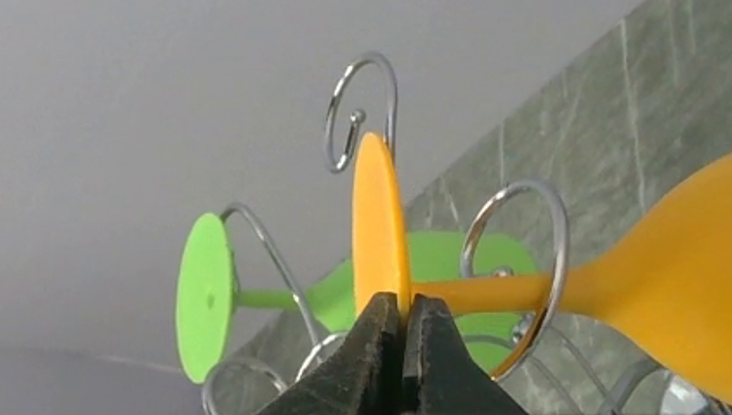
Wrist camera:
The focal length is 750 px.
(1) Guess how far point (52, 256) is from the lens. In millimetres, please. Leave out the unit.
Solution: 826
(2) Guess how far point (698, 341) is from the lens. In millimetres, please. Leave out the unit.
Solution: 166
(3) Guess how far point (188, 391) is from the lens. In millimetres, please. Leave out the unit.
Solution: 1105
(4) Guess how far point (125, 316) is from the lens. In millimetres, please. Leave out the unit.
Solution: 963
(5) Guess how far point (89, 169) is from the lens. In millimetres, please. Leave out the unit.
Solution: 712
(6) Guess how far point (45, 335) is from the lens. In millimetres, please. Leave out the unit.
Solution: 979
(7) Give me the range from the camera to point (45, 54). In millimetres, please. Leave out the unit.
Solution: 592
